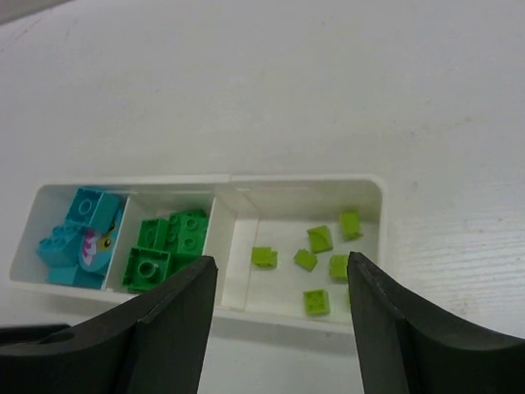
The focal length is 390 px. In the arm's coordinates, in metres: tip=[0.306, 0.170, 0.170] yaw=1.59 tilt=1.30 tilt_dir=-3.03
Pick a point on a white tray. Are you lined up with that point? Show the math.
White tray: at (267, 210)
Going straight down, the gripper lands at: (356, 316)
Gap right in the picture ≈ -0.063 m
Gap up in the picture ≈ 0.085 m
Picture right, in the arm's axes = (cos(yaw), sin(yaw)) = (cos(1.59), sin(1.59)) = (-0.019, 1.000)
Picture up, in the arm's axes = (-sin(yaw), cos(yaw)) = (-1.000, -0.019)
Move = gap right × picture right + gap up × picture up = -0.063 × (-0.019, 1.000) + 0.085 × (-1.000, -0.019) = (-0.084, -0.065) m
Goal = tip + move = (0.306, 0.170) + (-0.084, -0.065) = (0.222, 0.105) m
Distance to move = √((-0.084)² + (-0.065)²) = 0.106 m
Lined up (within 0.02 m)? 0.106 ≥ 0.02, so no
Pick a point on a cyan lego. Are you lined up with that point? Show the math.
Cyan lego: at (93, 209)
Going straight down, the gripper lands at: (356, 316)
Gap right in the picture ≈ -0.200 m
Gap up in the picture ≈ 0.089 m
Picture right, in the arm's axes = (cos(yaw), sin(yaw)) = (cos(1.59), sin(1.59)) = (-0.019, 1.000)
Picture up, in the arm's axes = (-sin(yaw), cos(yaw)) = (-1.000, -0.019)
Move = gap right × picture right + gap up × picture up = -0.200 × (-0.019, 1.000) + 0.089 × (-1.000, -0.019) = (-0.085, -0.202) m
Goal = tip + move = (0.306, 0.170) + (-0.085, -0.202) = (0.221, -0.032) m
Distance to move = √((-0.085)² + (-0.202)²) = 0.219 m
Lined up (within 0.02 m)? 0.219 ≥ 0.02, so no
